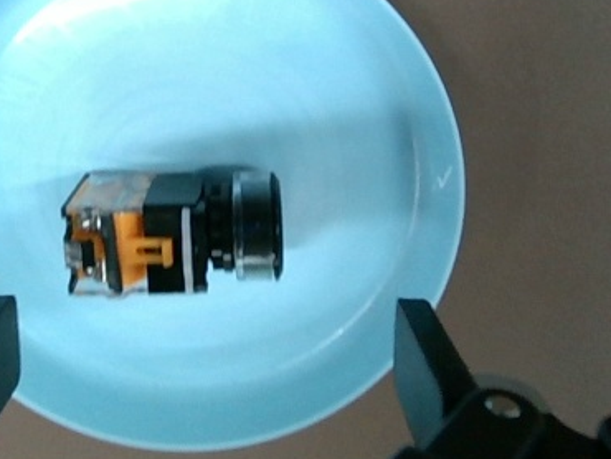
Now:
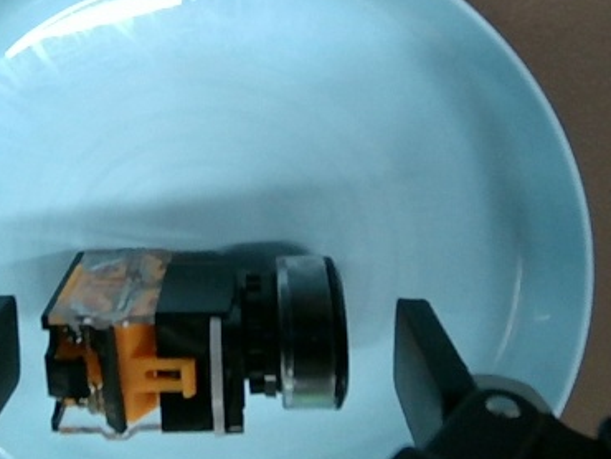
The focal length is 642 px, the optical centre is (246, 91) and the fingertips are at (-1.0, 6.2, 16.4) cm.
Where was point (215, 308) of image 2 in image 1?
[186, 201]
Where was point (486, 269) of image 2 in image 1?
[393, 183]
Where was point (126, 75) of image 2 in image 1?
[121, 37]
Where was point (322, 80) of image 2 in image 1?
[269, 42]
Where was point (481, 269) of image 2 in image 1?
[389, 183]
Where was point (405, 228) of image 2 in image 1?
[331, 152]
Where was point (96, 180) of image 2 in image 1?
[100, 117]
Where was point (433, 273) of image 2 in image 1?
[353, 186]
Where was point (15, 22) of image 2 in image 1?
out of view
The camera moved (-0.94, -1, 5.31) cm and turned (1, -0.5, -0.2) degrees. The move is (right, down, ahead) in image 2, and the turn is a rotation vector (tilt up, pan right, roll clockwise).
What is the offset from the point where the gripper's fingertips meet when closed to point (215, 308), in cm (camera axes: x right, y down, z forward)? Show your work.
Match in image 1: (186, 201)
Lens distortion: small
Without the rotation = (186, 201) rotated by (-1, 0.5, 0.2) degrees = (191, 212)
Shift in y = 212 - 308 = -96 px
Pixels from centre = 212 - 91 = 121 px
Depth = (focal length * move down - pixels from centre * move ahead) / shift = (642 * (-1) - 121 * 5.31) / (-96) = (-642 - 642.51) / (-96) = -1284.51 / (-96) = 13.4 cm
Right of the camera = (x - centre x) * depth / focal length = (215 - 246) * 13.4 / 642 = -0.6 cm
Down from the camera = (y - centre y) * depth / focal length = (308 - 91) * 13.4 / 642 = 4.5 cm
Offset = (right, down, depth) - fingertips = (-0.6, 4.5, 13.4) - (-1.0, 6.2, 16.4) = (0.4, -1.7, -3.0) cm
Would closing now pinch that exact spot? no
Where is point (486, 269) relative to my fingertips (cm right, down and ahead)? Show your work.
Match in image 1: (393, 183)
Lens distortion: small
Without the rotation = (393, 183) rotated by (-1, 0.5, 0.2) degrees = (399, 195)
Shift in x = 399 - 486 = -87 px
Pixels from centre = 399 - 246 = 153 px
Depth = (focal length * move right - pixels from centre * move ahead) / shift = (642 * (-0.94) - 153 * 5.31) / (-87) = (-603.48 - 812.43) / (-87) = -1415.91 / (-87) = 16.3 cm
Right of the camera = (x - centre x) * depth / focal length = (486 - 246) * 16.3 / 642 = 6.1 cm
Down from the camera = (y - centre y) * depth / focal length = (269 - 91) * 16.3 / 642 = 4.5 cm
Offset = (right, down, depth) - fingertips = (6.1, 4.5, 16.3) - (-1.0, 6.2, 16.4) = (7.1, -1.7, -0.1) cm
Would closing now pinch that exact spot? no
